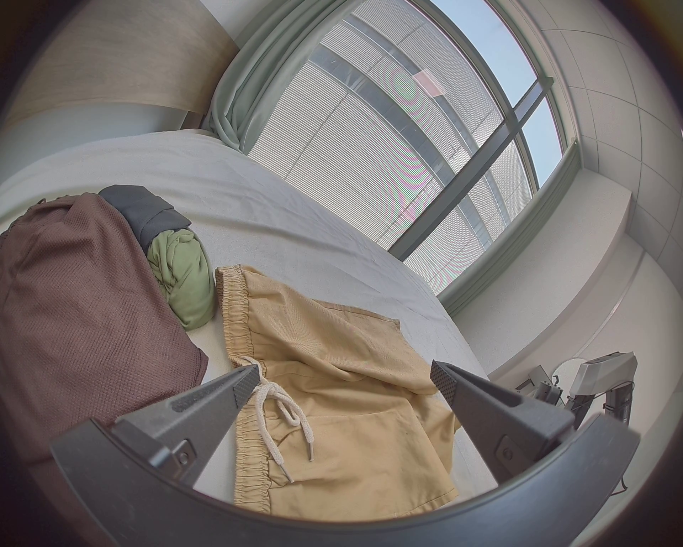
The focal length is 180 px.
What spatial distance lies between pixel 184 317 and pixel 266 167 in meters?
1.021

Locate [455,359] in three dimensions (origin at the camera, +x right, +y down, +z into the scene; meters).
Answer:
(0.476, 0.358, 0.638)

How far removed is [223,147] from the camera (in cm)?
68.6

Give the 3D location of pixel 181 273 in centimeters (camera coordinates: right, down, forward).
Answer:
(-17.8, 0.1, 16.7)

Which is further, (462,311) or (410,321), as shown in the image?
(462,311)

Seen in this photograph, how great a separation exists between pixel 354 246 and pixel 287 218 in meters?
0.364

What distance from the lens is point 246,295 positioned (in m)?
0.200

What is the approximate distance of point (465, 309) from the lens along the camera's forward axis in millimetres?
1808

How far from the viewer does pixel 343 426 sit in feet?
0.630

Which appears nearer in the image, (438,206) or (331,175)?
(331,175)

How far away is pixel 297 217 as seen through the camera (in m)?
0.632

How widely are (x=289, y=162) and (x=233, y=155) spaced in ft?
1.266

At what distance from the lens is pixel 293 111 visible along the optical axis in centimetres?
82.5

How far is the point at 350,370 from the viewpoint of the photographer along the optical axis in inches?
9.31

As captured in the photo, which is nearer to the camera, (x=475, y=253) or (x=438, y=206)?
(x=438, y=206)

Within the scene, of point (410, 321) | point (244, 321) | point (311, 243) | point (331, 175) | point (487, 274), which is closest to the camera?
point (244, 321)

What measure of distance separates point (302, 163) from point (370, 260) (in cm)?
74.8

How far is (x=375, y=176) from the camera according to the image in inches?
45.21

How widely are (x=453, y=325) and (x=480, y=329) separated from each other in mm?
940

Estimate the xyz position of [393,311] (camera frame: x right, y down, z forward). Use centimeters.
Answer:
(17.4, 12.5, 57.6)

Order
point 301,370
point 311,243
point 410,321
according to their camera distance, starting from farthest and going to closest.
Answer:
point 410,321
point 311,243
point 301,370

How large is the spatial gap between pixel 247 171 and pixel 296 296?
27.59 inches

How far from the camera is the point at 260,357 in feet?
0.618
